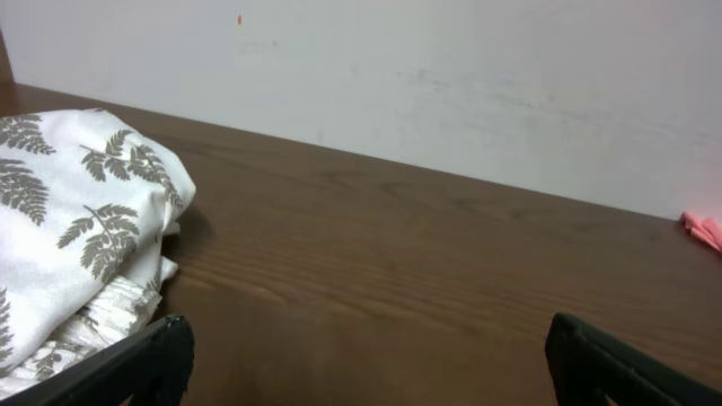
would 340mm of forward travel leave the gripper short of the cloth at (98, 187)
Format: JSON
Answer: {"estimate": false}
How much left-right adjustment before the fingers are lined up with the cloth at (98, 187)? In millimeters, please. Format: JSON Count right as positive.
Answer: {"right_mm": -181}
